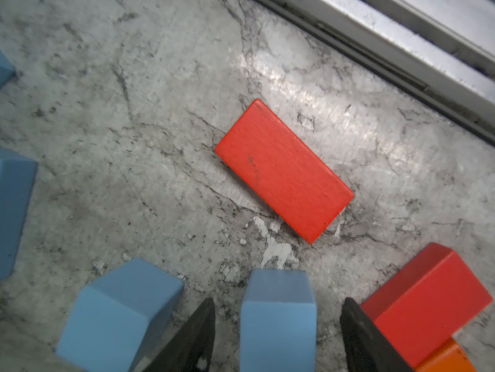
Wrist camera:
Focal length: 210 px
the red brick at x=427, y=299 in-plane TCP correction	Right by 6.7 cm, up by 0.7 cm.
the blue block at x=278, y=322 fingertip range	1.9 cm.
